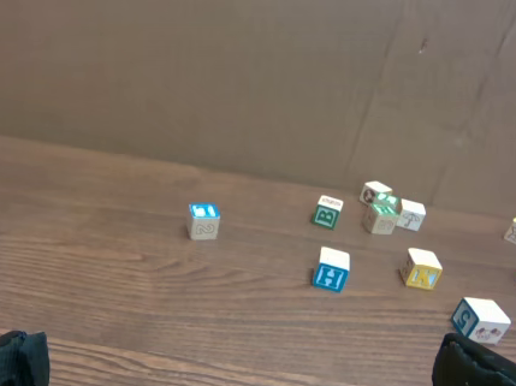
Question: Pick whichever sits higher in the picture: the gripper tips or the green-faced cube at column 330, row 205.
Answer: The green-faced cube at column 330, row 205 is higher in the picture.

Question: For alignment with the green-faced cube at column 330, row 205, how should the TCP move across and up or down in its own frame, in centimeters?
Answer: The gripper should go 13.3 centimeters right and 13.4 centimeters down.

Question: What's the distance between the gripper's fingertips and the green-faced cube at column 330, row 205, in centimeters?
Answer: 43.0 centimeters away.

